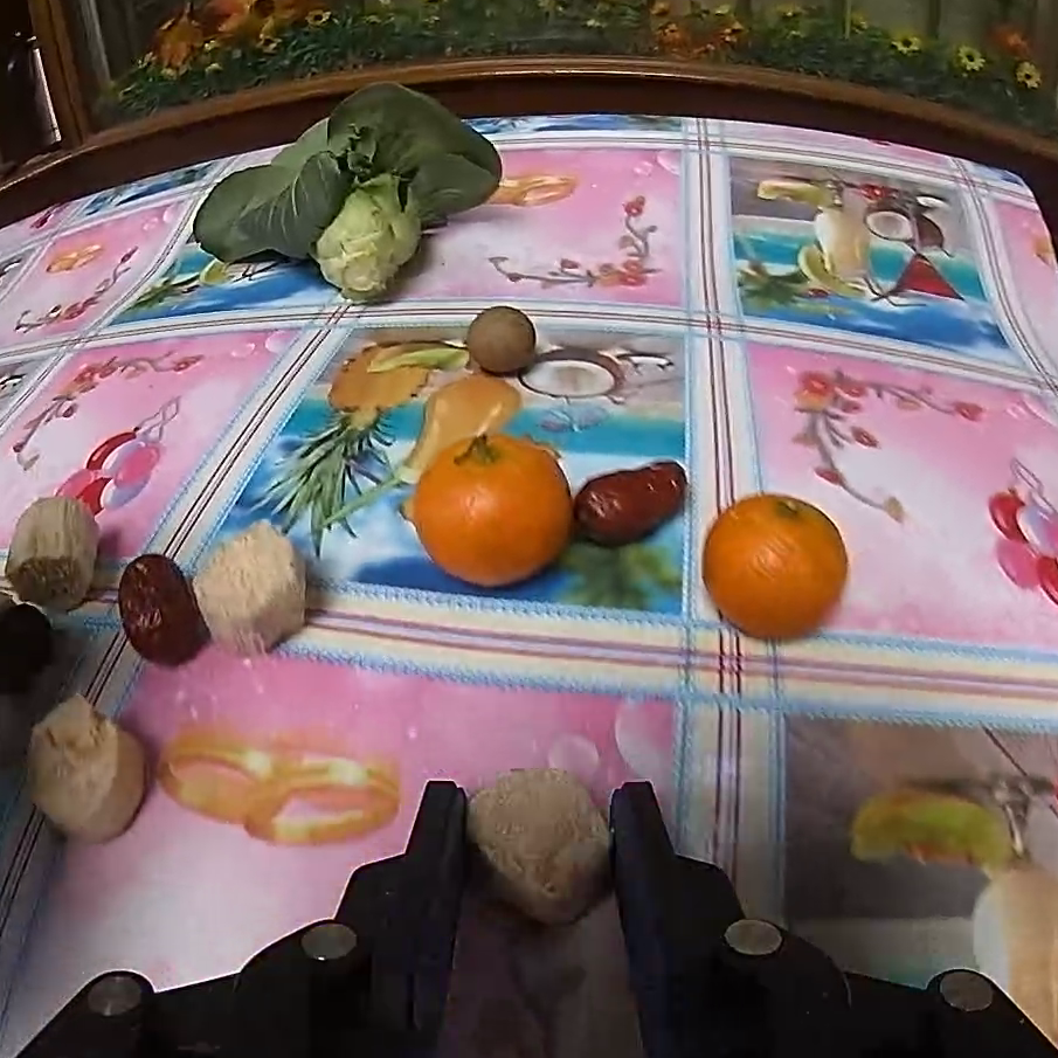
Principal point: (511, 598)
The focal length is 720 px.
Input: Express the location of the beige chunk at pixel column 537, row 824 relative to the camera as a 3D vector in inches, with the axes being x forward, y right, z up.
Output: (4.4, 0.0, -1.3)
Input: With the camera at the origin and axes x forward, y right, z up, what are the coordinates of the date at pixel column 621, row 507 in inches?
Output: (6.6, 0.8, 1.0)
